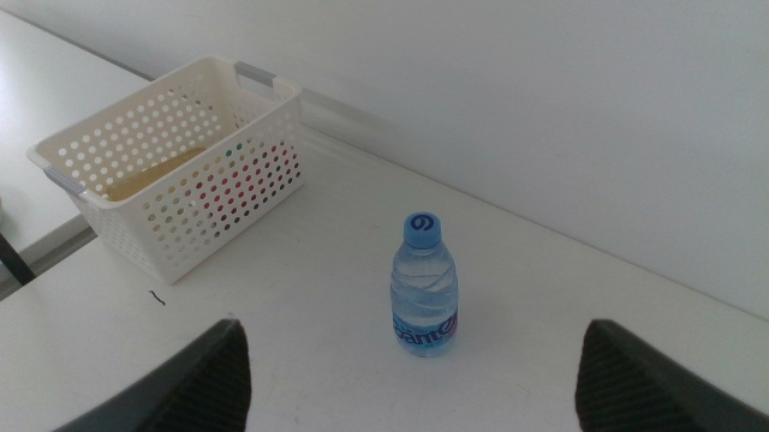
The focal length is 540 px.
Guess how far the bottle at (423, 288) is from the lens. [centimetres]
The estimated depth of the bottle at (423, 288) from the camera is 46.7 cm.
4 cm: is the bottle at (423, 288) wider than that?
yes
